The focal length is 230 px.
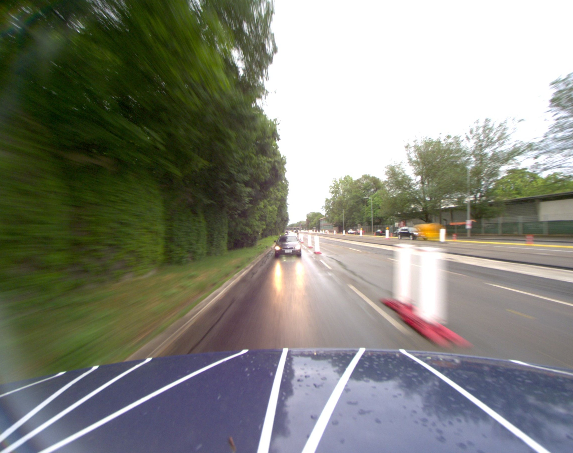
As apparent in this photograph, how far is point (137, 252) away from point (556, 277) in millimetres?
14017

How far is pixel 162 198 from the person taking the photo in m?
11.2

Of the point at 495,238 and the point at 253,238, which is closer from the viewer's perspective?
the point at 253,238

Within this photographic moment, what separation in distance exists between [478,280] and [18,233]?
11692 millimetres

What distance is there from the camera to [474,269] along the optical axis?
366 inches

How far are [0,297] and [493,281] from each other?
11.9m

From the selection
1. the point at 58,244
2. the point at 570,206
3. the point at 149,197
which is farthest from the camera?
the point at 570,206

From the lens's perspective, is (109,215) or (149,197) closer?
(109,215)

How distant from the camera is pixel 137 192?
786 cm

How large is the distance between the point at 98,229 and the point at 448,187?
38005mm

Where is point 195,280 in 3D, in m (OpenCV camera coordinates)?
(-2.96, 1.76, 7.29)

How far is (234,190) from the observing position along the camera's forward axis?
1302 centimetres

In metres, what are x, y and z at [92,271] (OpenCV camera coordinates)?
(-5.67, 1.33, 6.60)

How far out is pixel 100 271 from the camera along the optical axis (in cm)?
675

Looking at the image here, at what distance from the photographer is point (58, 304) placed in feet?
15.5

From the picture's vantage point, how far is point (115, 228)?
7196 millimetres

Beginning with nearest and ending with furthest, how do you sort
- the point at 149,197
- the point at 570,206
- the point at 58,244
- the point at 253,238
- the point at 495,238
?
the point at 58,244, the point at 149,197, the point at 253,238, the point at 495,238, the point at 570,206

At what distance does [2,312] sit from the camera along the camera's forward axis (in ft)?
12.4

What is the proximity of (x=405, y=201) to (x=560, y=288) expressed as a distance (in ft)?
121

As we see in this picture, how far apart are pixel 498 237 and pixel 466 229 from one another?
6427mm

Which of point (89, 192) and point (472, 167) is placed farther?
point (472, 167)

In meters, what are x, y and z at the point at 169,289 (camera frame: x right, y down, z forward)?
(-2.95, 1.60, 5.69)

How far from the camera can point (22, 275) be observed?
422 cm
